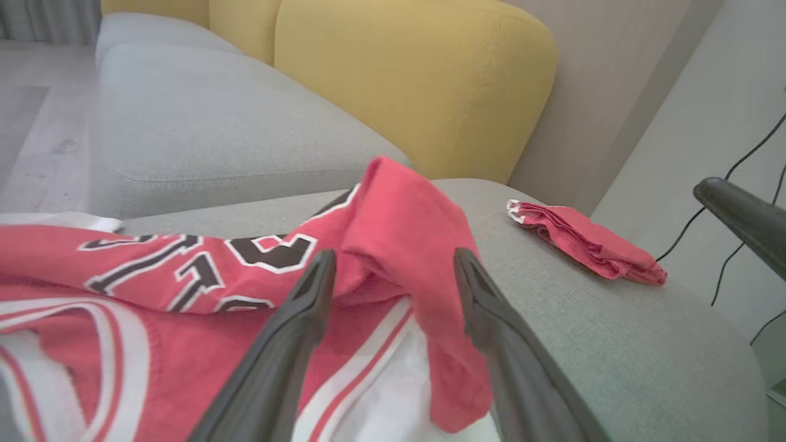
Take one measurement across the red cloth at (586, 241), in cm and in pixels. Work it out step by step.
Real size ≈ 21.4 cm
Edges: (516, 200), (660, 285)
Size in the image = √((660 − 516)² + (285 − 200)²) = 167 px
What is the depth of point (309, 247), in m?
0.159
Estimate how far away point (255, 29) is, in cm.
136.2
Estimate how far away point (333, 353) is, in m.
0.179
